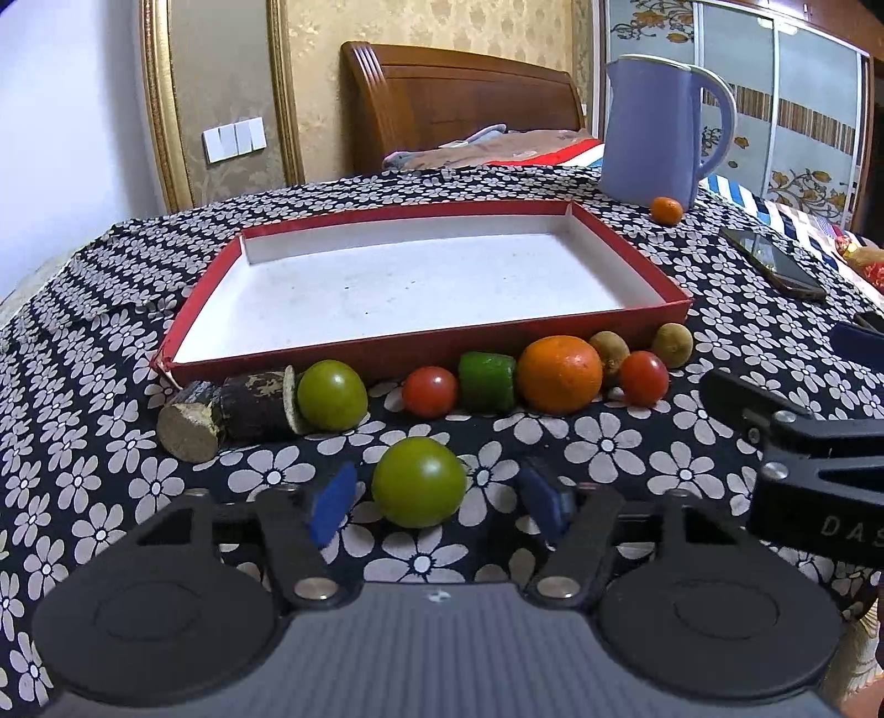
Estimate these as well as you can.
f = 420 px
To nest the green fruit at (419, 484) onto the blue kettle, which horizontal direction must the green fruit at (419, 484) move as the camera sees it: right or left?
right
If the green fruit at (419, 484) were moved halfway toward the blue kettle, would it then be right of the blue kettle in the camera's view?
no
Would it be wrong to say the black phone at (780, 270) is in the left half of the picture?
yes
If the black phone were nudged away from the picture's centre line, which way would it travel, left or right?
right
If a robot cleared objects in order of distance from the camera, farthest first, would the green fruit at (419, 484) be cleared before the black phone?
no
